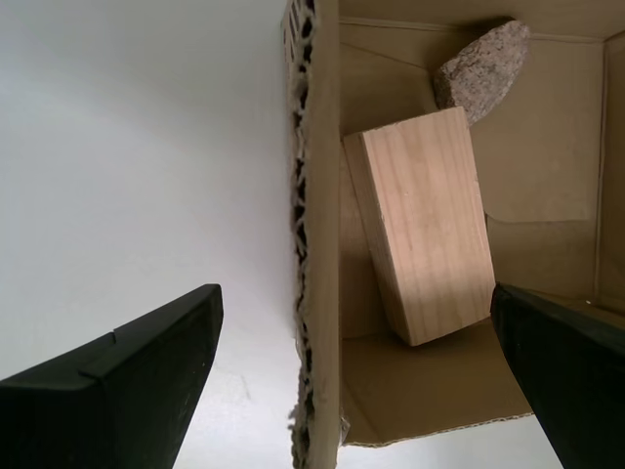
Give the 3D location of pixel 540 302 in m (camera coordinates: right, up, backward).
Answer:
(0.053, -0.016, -0.093)

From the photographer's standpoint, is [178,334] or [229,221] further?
[229,221]

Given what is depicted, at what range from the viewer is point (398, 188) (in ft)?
0.65

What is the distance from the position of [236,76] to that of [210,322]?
0.17 metres

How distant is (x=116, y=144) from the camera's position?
0.682ft

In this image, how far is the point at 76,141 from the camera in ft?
0.67

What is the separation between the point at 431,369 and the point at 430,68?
177 mm

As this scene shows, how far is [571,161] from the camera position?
272 mm

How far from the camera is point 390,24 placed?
230mm

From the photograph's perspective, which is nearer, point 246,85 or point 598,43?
point 246,85

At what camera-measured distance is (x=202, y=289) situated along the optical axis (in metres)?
0.10

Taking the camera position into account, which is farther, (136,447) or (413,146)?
(413,146)

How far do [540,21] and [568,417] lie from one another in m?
0.24

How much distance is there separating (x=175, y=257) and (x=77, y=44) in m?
0.12

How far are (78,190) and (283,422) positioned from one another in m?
0.18

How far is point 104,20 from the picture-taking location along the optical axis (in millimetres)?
201

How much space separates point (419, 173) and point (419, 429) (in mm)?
119

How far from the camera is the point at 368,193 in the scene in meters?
0.21

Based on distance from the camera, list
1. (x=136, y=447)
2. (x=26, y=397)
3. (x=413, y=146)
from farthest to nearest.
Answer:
(x=413, y=146) > (x=136, y=447) > (x=26, y=397)

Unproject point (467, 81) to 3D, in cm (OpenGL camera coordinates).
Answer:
(8.4, 9.0, -22.4)

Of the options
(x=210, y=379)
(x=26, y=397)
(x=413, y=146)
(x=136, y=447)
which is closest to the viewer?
(x=26, y=397)

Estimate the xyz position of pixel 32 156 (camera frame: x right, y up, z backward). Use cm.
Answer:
(-14.8, 4.2, -20.0)

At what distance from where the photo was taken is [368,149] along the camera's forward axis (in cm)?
19.3
